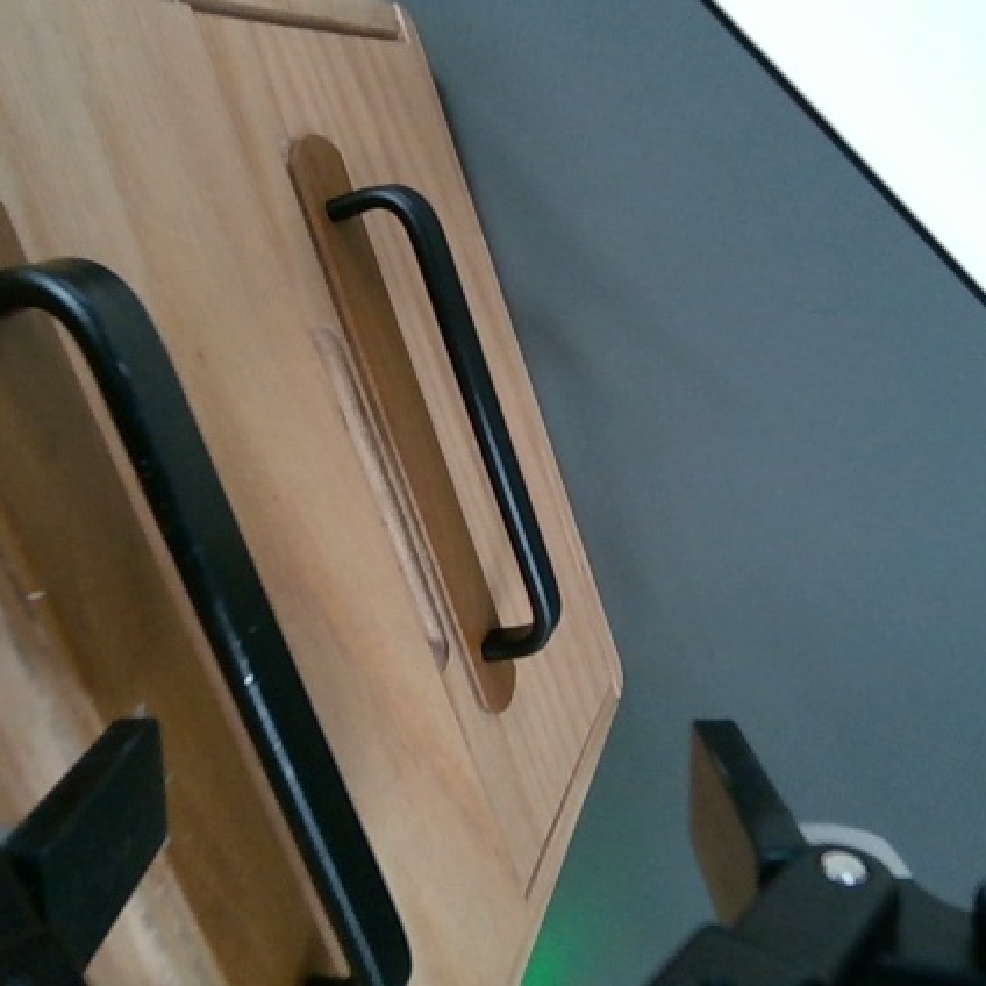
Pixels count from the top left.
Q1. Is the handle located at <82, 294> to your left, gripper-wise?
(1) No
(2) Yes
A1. (2)

